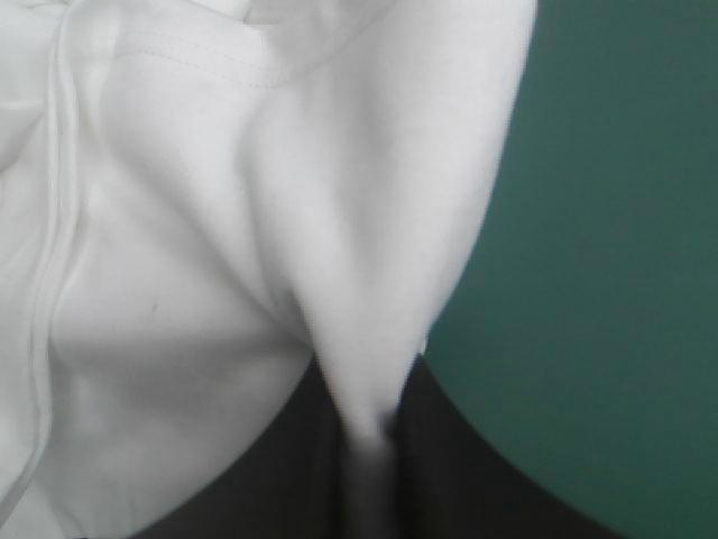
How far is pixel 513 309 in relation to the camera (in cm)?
22.9

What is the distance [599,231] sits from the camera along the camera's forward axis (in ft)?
0.759

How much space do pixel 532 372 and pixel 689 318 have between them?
0.069m

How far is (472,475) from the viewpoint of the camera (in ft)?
0.240

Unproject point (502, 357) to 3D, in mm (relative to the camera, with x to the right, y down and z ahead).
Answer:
(59, 47, 228)

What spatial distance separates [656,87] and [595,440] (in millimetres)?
149

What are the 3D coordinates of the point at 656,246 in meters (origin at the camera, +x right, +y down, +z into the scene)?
(0.124, 0.001, 0.231)

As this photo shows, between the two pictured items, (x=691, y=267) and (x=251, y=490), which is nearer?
(x=251, y=490)

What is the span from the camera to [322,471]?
75mm

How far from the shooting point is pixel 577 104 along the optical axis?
233 millimetres

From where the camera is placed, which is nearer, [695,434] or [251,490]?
[251,490]

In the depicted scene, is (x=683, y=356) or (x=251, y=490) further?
(x=683, y=356)

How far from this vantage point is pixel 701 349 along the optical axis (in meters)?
0.231

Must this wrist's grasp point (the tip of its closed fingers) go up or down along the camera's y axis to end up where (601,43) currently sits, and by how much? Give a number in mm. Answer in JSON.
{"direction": "up", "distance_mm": 116}

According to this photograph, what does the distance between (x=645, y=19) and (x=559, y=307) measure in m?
0.126

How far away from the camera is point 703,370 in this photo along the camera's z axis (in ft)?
0.756

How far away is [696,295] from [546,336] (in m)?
0.064

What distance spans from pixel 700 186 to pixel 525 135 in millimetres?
76

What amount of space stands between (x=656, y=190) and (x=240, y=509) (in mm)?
223

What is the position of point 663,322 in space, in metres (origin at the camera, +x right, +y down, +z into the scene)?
(0.126, 0.033, 0.231)

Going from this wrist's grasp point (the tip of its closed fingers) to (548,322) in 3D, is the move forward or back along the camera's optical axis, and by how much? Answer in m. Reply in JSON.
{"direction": "forward", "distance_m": 0.107}

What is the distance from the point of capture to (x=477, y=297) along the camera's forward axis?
22.9 centimetres

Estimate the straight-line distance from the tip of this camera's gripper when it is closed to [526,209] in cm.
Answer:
13.6

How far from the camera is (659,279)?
231mm

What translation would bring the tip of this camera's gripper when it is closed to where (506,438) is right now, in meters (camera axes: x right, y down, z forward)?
(0.059, 0.047, 0.105)
